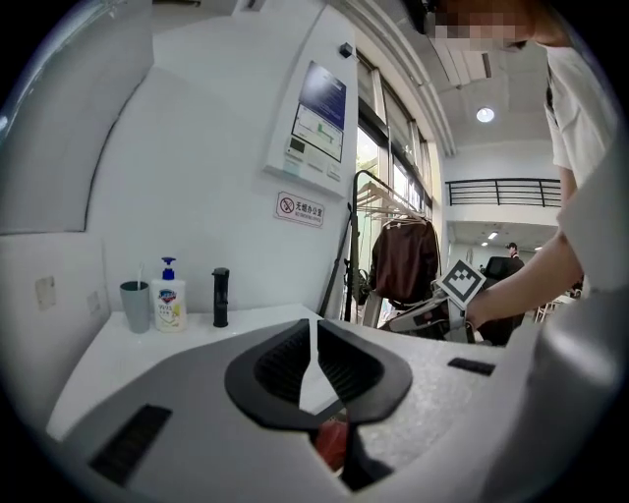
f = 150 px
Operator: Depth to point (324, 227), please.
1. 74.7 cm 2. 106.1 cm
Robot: 1.
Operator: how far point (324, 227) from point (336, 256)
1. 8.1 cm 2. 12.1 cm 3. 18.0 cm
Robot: 3.
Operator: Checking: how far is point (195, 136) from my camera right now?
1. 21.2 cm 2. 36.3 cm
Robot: 2.
